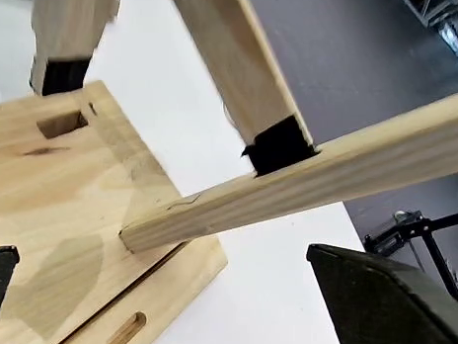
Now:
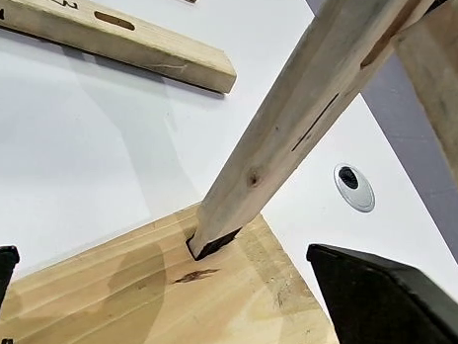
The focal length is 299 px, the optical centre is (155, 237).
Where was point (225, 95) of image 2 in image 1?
[117, 21]
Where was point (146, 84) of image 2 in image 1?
[29, 3]
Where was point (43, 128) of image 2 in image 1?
out of view
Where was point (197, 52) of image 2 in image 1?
out of view
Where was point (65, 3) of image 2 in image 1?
out of view
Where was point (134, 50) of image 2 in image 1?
out of view
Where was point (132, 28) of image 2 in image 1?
out of view
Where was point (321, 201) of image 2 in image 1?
[207, 127]
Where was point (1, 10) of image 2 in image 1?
out of view
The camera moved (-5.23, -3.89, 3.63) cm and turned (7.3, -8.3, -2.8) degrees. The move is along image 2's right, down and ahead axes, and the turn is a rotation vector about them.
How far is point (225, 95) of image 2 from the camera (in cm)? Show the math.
Same point in image 1: (117, 21)
Lens distortion: small
Without the rotation = (117, 21) rotated by (-7.3, 8.3, 2.8) degrees = (171, 75)
Disparity in x = 171 − 225 = -54 px
Pixels from centre = 171 − 155 = 16 px
Depth = (focal length × move right − pixels from centre × move ahead) ÷ disparity = (299 × (-5.23) − 16 × 3.63) ÷ (-54) = (-1563.77 − 58.08) ÷ (-54) = -1621.85 ÷ (-54) = 30.0 cm
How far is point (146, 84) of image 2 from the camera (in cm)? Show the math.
Same point in image 1: (29, 3)
Lens distortion: small
Without the rotation = (29, 3) rotated by (-7.3, 8.3, 2.8) degrees = (95, 63)
Disparity in x = 95 − 146 = -51 px
Pixels from centre = 95 − 155 = -60 px
Depth = (focal length × move right − pixels from centre × move ahead) ÷ disparity = (299 × (-5.23) − (-60) × 3.63) ÷ (-51) = (-1563.77 − (-217.8)) ÷ (-51) = -1345.97 ÷ (-51) = 26.4 cm
